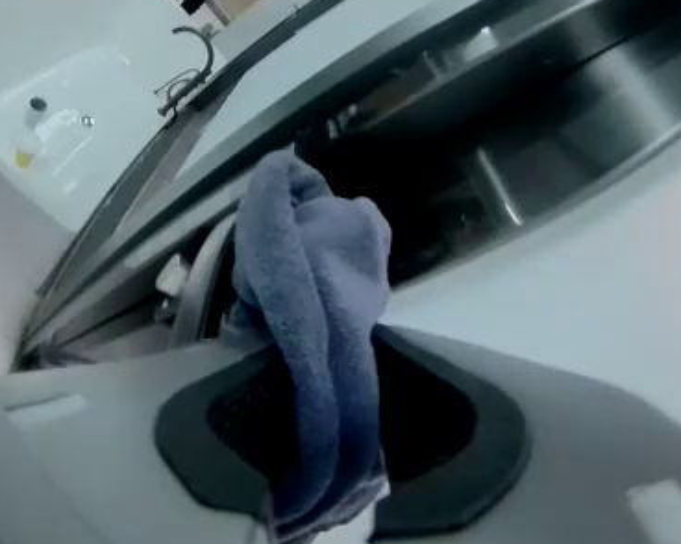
Input: What depth does the camera see the surface at (565, 250) at?
[a] 0.09 meters [b] 0.05 meters
Output: [a] 0.09 meters
Input: Say the depth of the surface at (304, 417).
[a] 0.04 meters [b] 0.21 meters [c] 0.10 meters [d] 0.02 meters
Output: [c] 0.10 meters
Input: Can you see whether the surface at (559, 182) or the surface at (413, 67) is farther from the camera?
[a] the surface at (413, 67) [b] the surface at (559, 182)
Output: [a] the surface at (413, 67)
Input: Between the surface at (557, 343) and the surface at (274, 12), what's the distance?
[a] 1.24 meters [b] 0.64 meters [c] 2.38 meters [d] 4.59 meters
Output: [c] 2.38 meters
Input: Depth-wise, which is further back, the surface at (274, 12) or the surface at (557, 343)?
[a] the surface at (274, 12) [b] the surface at (557, 343)
Output: [a] the surface at (274, 12)
Input: How far is the surface at (559, 247) from me, looking through this camera?
[a] 0.10 meters [b] 0.06 meters
Output: [a] 0.10 meters
Input: How far is the surface at (565, 250) from the surface at (559, 182)?
[a] 0.06 meters [b] 0.03 meters
Output: [b] 0.03 meters
Input: I want to know how far the surface at (304, 417) is from the surface at (559, 247).
[a] 0.11 meters [b] 0.21 meters
Output: [a] 0.11 meters
